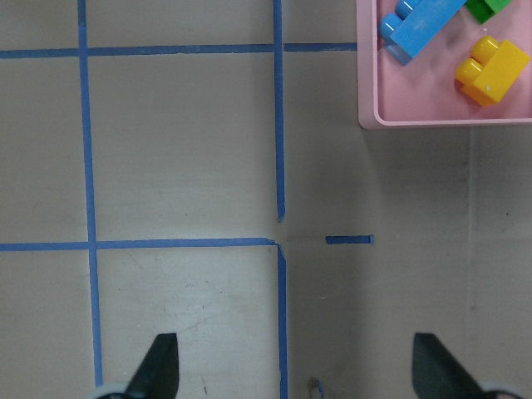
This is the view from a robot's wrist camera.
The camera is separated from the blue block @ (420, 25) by 44 cm.
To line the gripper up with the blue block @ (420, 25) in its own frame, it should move 16 cm right and 22 cm up.
